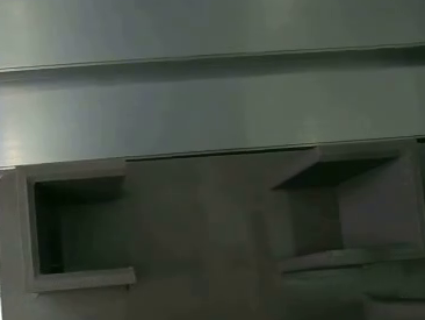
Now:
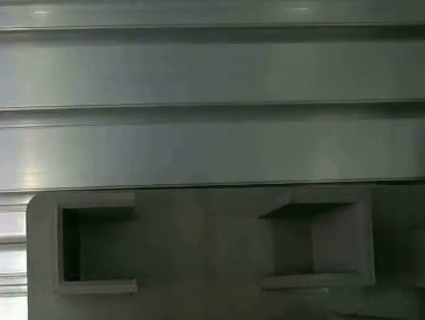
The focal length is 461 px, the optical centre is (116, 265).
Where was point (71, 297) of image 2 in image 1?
[53, 295]
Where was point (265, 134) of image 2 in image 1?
[274, 90]
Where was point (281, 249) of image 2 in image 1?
[303, 224]
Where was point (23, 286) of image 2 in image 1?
out of view
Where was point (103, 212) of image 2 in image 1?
[87, 186]
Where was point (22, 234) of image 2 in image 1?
out of view
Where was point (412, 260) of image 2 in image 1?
out of view
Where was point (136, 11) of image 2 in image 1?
out of view
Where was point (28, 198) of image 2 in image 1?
out of view
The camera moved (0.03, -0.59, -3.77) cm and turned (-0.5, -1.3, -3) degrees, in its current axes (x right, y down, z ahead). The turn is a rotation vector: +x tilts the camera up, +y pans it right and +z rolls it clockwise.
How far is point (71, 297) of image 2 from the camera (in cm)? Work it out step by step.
Match in image 1: (53, 295)
Lens distortion: small
Corrected for the turn = (53, 295) rotated by (0.5, 1.3, 3) degrees = (62, 288)
Parallax in x = 62 - 71 = -9 px, too small to triangulate
Estimated depth ≈ 21.2 cm
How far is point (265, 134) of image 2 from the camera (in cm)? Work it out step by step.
Match in image 1: (274, 90)
Lens distortion: small
Corrected for the turn = (274, 90) rotated by (0.5, 1.3, 3) degrees = (296, 93)
Parallax in y = 93 - 134 = -41 px
Pixels from centre = 93 - 265 = -172 px
Depth = (focal length * move down - pixels from centre * move ahead) / parallax = (461 * (-0.59) - (-172) * (-3.77)) / (-41) = (-271.99 - 648.44) / (-41) = -920.43 / (-41) = 22.4 cm
